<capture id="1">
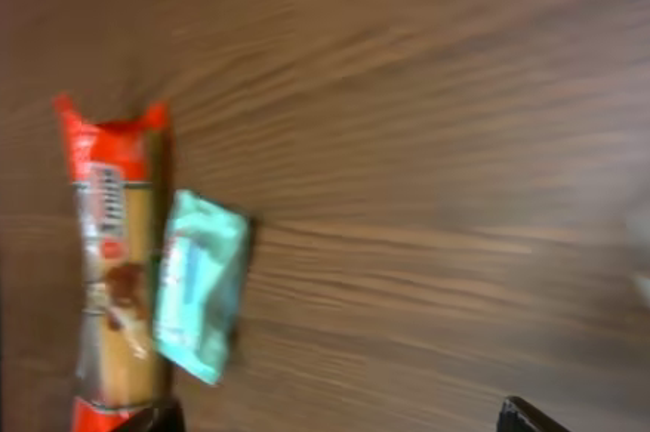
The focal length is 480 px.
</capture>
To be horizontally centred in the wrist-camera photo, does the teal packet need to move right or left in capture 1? right
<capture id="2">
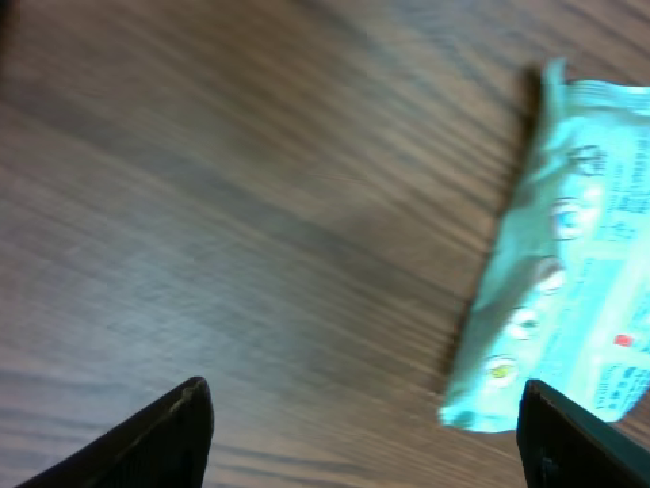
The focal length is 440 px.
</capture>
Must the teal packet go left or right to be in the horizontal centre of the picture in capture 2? left
